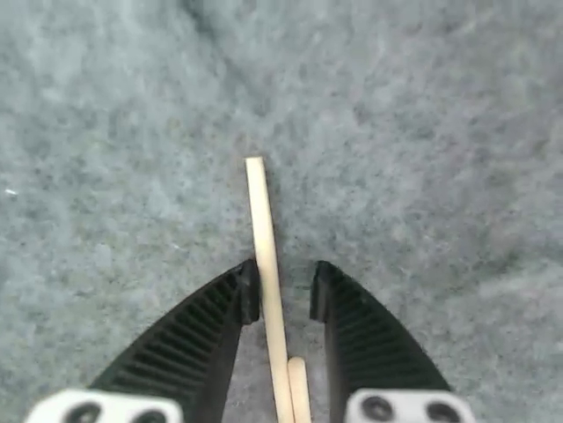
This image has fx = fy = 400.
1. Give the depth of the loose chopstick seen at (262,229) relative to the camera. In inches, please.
The loose chopstick seen at (262,229) sits about 5 in away.
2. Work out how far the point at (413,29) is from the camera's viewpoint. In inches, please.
I'd estimate 5 in.
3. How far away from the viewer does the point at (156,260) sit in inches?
Around 5 in.
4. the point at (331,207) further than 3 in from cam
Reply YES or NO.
YES
